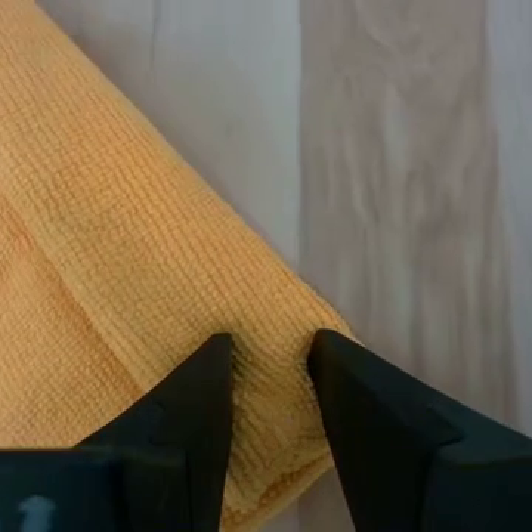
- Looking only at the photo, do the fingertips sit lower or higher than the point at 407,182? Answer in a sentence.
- The fingertips are lower in the photo.
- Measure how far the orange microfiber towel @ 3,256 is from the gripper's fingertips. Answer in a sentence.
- The distance separating the orange microfiber towel @ 3,256 from the fingertips is 2.7 in.
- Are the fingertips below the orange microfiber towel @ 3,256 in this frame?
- Yes.
